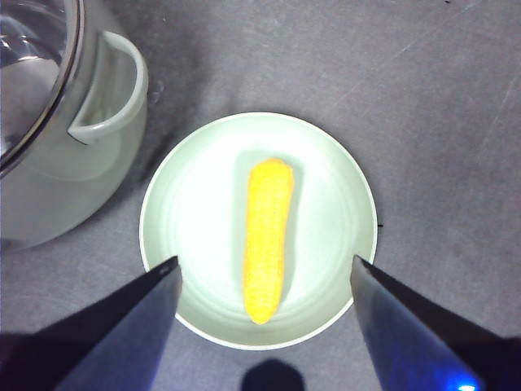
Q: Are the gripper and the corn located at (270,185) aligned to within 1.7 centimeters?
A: no
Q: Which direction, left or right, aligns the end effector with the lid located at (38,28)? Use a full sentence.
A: In the photo, the lid located at (38,28) is found to the left of the gripper.
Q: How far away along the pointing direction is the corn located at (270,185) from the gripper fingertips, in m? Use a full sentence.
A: The along-axis distance from the fingertips to the corn located at (270,185) works out to 0.169 meters.
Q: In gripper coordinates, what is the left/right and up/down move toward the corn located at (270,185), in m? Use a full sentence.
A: The in-plane displacement from the gripper axis to the corn located at (270,185) amounts to 0.003 meters right and 0.030 meters down.
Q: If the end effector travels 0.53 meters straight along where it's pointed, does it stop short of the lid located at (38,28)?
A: no
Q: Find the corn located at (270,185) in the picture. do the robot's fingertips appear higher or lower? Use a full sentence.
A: The robot's fingertips are lower in the picture.
